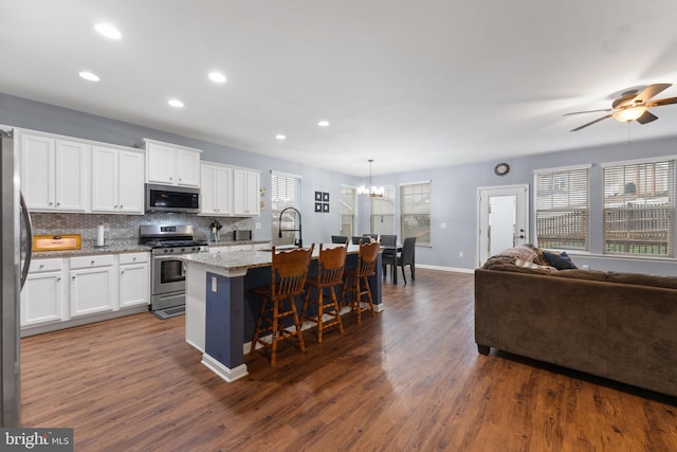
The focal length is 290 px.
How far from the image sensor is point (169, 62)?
2570 millimetres

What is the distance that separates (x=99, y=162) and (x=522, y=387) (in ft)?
16.4

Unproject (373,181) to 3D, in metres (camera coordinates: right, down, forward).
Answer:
(1.04, -1.30, 8.49)

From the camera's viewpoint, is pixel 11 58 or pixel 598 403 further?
pixel 11 58

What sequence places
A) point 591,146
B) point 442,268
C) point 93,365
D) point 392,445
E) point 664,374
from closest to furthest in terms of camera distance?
point 392,445
point 664,374
point 93,365
point 591,146
point 442,268

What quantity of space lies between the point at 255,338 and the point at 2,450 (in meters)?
1.54

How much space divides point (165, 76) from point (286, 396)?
9.98 ft

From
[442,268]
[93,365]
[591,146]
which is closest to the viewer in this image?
[93,365]

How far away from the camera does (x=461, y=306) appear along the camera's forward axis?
414cm

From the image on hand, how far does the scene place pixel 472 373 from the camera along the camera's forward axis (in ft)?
7.73

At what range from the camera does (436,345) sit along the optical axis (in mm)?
2863

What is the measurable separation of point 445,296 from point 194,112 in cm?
452

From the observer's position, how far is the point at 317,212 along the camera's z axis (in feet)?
23.7

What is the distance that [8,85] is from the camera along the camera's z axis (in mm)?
3010

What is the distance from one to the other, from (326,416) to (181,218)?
3.97 meters

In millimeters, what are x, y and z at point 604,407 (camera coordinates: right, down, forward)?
(1763, 1199, 1921)

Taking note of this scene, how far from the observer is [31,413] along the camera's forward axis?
1.84 meters

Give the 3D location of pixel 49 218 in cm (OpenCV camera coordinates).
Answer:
(-349, -9, 350)

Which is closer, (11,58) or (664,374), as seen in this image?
(664,374)

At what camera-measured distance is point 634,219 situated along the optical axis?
514 centimetres

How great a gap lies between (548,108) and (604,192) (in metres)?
3.08

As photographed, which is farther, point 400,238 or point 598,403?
point 400,238

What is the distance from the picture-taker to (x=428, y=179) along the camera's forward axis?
7.46 metres
